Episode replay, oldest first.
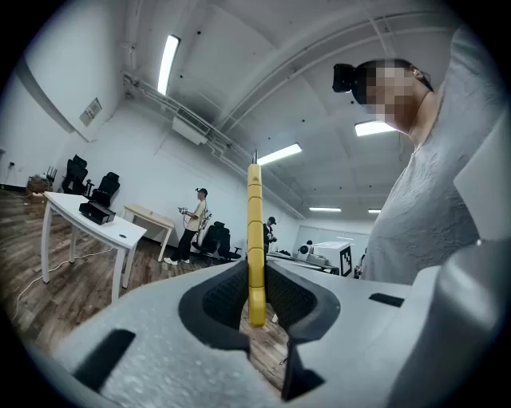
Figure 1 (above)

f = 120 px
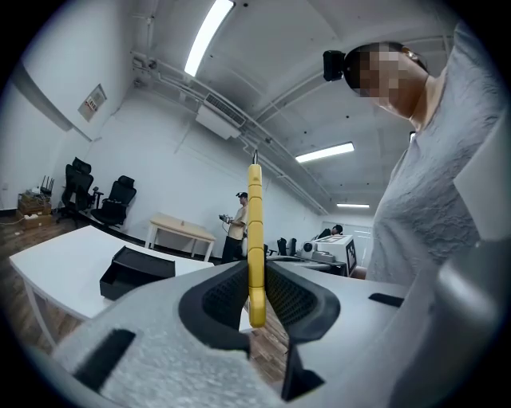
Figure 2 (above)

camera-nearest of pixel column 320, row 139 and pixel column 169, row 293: pixel column 169, row 293
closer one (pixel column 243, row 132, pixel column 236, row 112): pixel column 236, row 112
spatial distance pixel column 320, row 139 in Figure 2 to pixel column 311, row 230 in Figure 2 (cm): 393
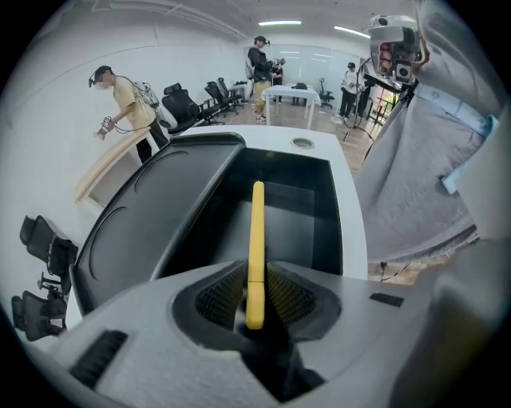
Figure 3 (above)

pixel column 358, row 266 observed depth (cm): 12
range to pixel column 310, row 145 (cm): 28
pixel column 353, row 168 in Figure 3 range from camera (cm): 131
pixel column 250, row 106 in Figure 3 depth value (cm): 336
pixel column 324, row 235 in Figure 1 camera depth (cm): 472
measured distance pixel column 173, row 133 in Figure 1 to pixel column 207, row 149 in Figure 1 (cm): 103
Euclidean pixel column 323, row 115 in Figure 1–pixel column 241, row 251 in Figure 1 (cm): 433
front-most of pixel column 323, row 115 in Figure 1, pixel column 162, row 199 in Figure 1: pixel column 323, row 115 in Figure 1
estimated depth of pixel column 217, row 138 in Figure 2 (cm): 257
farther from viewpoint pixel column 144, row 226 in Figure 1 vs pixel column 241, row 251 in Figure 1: pixel column 241, row 251 in Figure 1
